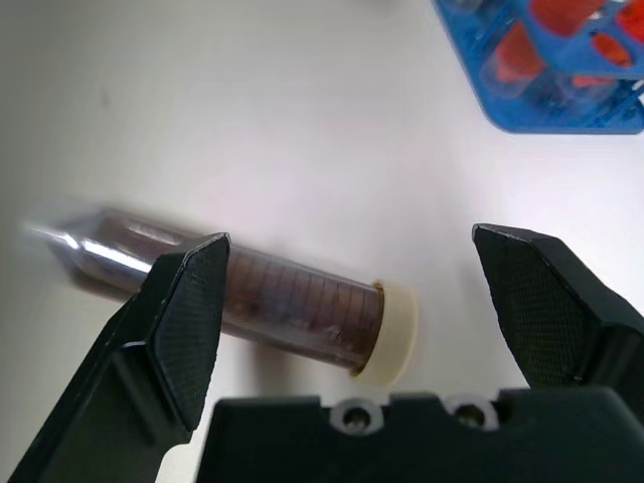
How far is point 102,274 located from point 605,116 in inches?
10.84

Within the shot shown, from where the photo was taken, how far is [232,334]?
128mm

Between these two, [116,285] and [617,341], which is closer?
[617,341]

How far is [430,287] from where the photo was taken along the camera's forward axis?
0.491 feet

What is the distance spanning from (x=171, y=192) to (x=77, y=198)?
0.091ft

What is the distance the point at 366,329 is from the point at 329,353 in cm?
1.4

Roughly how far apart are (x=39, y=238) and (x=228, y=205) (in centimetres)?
5.7

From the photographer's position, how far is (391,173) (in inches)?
6.76

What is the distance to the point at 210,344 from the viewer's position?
8.7 centimetres

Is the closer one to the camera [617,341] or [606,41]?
[617,341]

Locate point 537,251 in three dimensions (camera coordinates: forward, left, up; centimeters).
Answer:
(7.8, -4.3, -0.2)

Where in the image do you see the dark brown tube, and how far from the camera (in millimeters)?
(293,307), 128 millimeters

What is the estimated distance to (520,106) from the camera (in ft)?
0.717

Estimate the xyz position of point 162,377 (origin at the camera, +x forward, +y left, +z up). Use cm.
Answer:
(6.4, 2.5, -2.2)

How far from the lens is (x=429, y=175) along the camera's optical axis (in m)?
0.178

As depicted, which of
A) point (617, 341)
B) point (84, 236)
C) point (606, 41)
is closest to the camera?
point (617, 341)

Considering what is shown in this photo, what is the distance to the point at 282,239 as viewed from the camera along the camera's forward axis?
14.0 centimetres

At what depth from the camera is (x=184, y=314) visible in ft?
0.239
